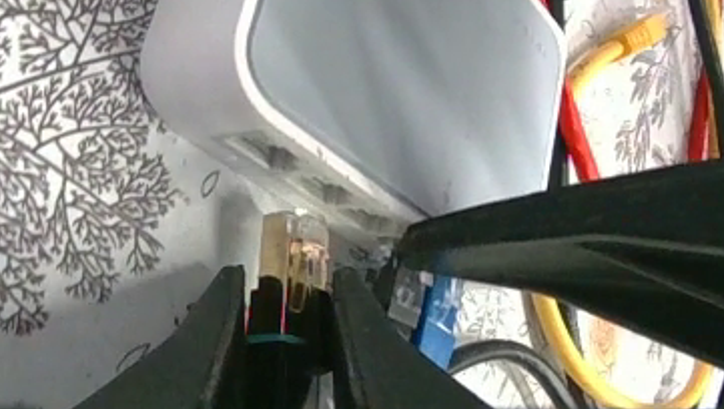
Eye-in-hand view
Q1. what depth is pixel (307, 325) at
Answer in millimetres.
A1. Close to 142 mm.

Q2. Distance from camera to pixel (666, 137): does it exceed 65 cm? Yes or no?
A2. no

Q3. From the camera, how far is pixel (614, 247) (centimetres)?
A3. That's 14.3 cm.

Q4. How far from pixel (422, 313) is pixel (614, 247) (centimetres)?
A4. 5.1 cm or so.

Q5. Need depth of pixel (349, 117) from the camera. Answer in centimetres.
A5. The depth is 14.5 cm.

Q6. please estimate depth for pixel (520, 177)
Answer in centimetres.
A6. It's about 19.3 cm away.

